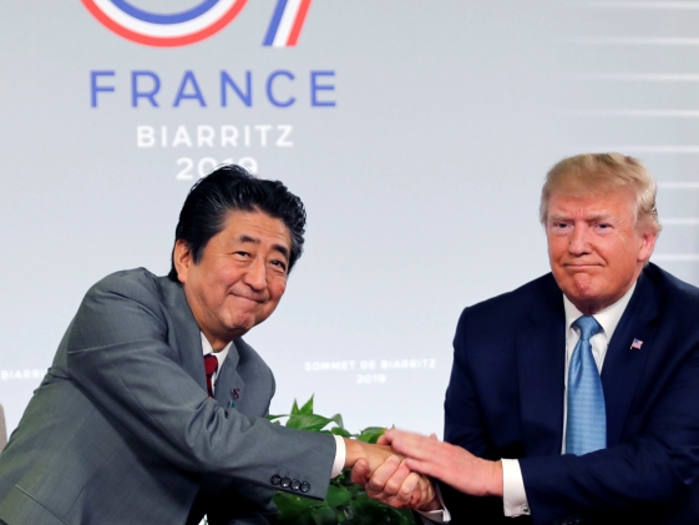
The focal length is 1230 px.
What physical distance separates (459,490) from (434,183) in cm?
184

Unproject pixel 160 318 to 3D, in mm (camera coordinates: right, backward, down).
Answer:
(-372, -2421, 110)

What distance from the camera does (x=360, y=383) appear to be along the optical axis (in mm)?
4160

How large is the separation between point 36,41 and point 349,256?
1.24 m

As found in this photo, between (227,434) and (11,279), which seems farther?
(11,279)

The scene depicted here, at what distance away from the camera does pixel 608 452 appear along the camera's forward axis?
7.95 feet

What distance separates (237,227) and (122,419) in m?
0.44

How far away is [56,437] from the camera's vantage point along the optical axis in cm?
235

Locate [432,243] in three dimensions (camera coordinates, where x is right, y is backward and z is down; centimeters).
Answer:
(28, -420, -6)

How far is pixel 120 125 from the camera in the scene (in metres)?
4.03

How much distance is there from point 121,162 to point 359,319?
95cm

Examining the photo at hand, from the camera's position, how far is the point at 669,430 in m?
2.45

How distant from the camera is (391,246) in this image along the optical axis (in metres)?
4.19

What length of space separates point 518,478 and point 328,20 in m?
2.16

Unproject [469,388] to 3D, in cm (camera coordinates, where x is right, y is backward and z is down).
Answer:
(26, -267, 27)

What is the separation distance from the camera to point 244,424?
2339mm

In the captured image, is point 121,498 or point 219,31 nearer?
point 121,498

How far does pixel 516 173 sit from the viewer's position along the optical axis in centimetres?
423

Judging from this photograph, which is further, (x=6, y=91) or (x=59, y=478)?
(x=6, y=91)

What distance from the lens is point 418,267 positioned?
420cm

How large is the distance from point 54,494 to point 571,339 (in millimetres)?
1101
